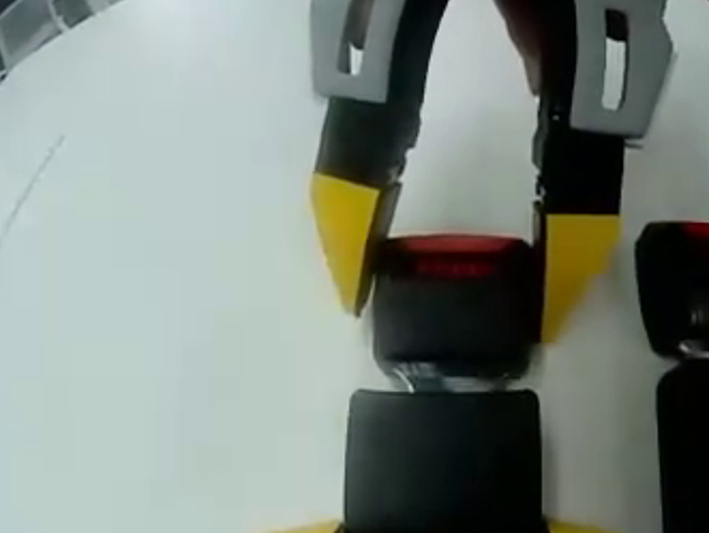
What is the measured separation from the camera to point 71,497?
15.1 centimetres

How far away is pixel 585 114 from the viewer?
0.335 feet

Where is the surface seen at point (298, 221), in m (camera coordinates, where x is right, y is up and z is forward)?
(-0.025, 0.020, 0.198)

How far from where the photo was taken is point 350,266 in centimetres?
14.3

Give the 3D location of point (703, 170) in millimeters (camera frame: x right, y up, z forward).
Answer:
(163, 51, 166)

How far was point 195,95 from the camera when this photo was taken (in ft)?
0.967

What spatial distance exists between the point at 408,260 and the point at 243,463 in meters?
0.090

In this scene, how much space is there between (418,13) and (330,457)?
137 millimetres

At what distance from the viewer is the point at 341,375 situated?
15.3cm

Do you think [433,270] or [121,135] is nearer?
[433,270]

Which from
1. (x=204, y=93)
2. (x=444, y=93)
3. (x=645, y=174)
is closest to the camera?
(x=645, y=174)

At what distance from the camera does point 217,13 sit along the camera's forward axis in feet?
1.302

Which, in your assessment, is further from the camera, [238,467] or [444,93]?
[444,93]

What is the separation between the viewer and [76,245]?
0.239m

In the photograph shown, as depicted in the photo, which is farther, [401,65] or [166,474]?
[166,474]

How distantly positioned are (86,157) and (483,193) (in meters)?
0.288

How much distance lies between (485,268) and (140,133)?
10.45 inches

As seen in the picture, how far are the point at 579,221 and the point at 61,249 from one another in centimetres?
27.8

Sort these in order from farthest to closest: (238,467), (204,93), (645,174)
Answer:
(204,93)
(645,174)
(238,467)

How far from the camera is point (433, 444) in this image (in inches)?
3.83

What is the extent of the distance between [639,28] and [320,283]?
14.0 centimetres

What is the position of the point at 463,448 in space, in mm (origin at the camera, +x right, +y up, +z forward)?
(24, -41, 95)

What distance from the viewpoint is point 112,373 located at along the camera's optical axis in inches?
7.06
